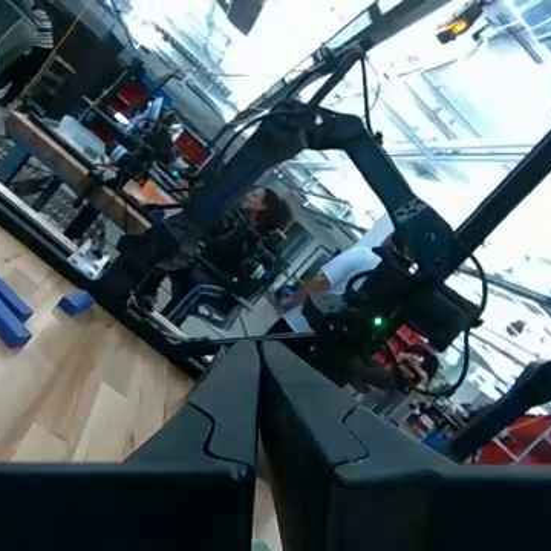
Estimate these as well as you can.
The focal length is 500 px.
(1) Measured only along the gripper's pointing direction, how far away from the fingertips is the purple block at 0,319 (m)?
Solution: 0.348
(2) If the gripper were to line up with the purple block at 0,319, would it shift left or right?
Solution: left
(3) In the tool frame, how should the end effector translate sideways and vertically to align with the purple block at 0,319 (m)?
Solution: left: 0.224 / down: 0.147
